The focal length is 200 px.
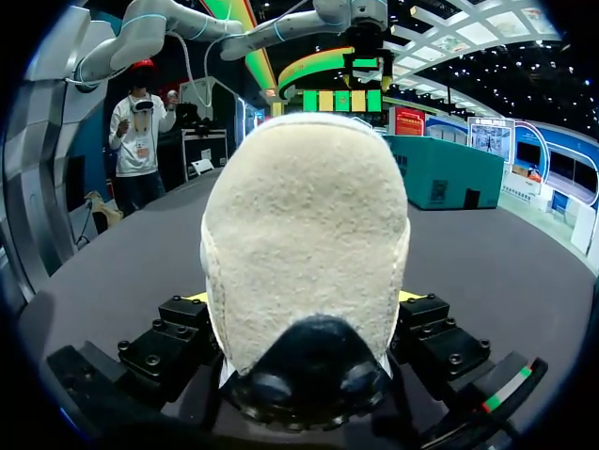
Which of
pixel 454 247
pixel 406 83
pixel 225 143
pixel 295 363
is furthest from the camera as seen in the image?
pixel 406 83

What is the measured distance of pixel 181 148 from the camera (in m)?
1.623

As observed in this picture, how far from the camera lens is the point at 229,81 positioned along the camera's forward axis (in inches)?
182.25

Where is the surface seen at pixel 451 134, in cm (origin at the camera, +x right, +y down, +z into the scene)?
(538.2, -313.9, 495.8)

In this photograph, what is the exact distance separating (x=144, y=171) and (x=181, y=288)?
1.406 meters

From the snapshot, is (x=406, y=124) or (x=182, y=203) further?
(x=406, y=124)

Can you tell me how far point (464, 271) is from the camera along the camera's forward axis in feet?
0.521

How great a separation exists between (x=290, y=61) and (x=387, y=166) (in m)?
7.839

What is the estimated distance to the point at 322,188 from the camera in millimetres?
61

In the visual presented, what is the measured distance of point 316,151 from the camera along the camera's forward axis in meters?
0.060

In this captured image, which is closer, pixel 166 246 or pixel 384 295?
pixel 384 295

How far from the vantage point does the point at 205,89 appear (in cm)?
373.4

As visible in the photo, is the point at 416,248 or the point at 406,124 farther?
the point at 406,124

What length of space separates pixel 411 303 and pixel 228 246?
84mm

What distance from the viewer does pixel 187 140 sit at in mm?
1682

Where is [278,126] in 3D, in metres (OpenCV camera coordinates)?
(-0.007, -0.034, 0.062)

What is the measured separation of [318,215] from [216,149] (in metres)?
2.625

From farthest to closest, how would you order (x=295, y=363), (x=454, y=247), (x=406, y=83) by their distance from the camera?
(x=406, y=83) > (x=454, y=247) > (x=295, y=363)

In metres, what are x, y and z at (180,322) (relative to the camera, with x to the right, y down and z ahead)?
(-0.052, 0.043, 0.068)

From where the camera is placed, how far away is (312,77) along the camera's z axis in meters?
5.920

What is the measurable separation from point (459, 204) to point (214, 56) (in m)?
6.348

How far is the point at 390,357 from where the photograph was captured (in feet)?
0.226
